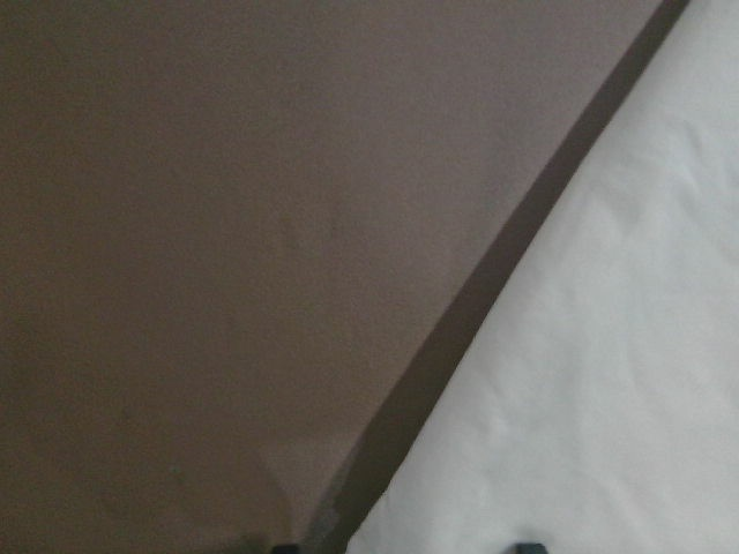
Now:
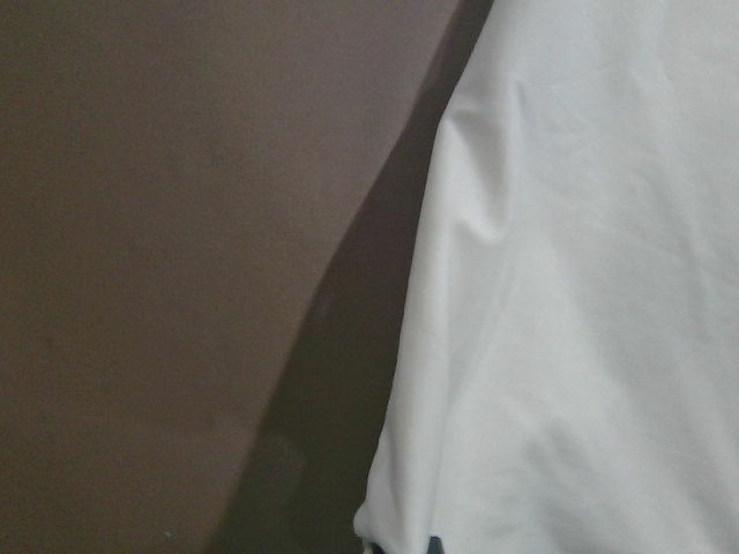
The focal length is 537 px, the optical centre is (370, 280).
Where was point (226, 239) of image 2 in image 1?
[335, 317]
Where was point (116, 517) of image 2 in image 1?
out of view
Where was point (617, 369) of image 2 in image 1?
out of view
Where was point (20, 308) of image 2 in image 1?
[97, 369]
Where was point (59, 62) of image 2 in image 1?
[180, 100]
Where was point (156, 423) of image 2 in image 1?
[227, 519]
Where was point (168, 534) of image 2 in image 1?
out of view
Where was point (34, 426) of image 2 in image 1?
[91, 506]
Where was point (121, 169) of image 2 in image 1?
[231, 225]
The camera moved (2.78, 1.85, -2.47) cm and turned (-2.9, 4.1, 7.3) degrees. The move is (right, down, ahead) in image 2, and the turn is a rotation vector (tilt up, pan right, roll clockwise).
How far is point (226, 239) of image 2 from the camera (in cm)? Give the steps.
In image 1: (335, 317)
Lens distortion: small
With the camera's turn undone = (335, 317) rotated by (2.9, -4.1, -7.3) degrees = (300, 297)
Parallax in x = 300 - 226 = 74 px
Pixels from centre = 300 - 370 = -70 px
Depth = (focal length * move right - pixels from centre * move ahead) / parallax = (537 * 2.78 - (-70) * (-2.47)) / 74 = (1492.86 - 172.9) / 74 = 1319.96 / 74 = 17.8 cm
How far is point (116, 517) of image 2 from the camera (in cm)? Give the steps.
In image 1: out of view, so can't triangulate
Estimated depth ≈ 17.5 cm
